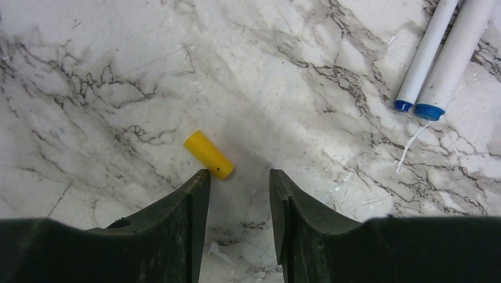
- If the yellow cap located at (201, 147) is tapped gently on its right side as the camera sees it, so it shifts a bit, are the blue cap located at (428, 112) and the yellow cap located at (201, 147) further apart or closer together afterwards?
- Further apart.
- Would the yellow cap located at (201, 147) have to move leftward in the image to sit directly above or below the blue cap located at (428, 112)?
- No.
